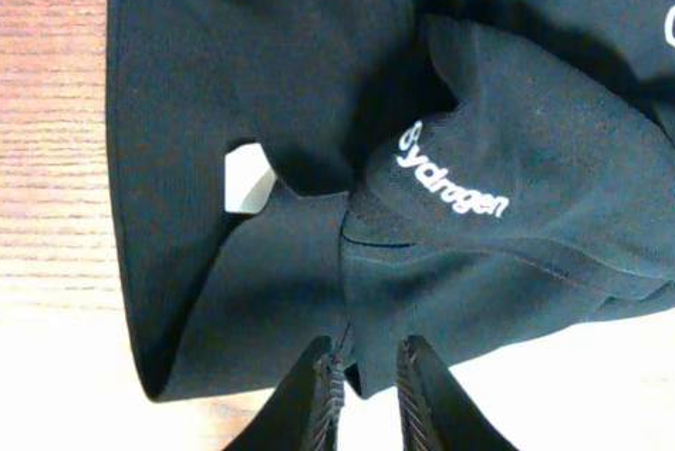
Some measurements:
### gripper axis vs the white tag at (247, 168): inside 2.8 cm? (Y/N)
N

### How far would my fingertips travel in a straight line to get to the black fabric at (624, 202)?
about 11.3 cm

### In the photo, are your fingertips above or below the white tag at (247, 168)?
below

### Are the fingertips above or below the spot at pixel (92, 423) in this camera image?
above

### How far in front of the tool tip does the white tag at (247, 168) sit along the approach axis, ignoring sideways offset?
about 8.5 cm

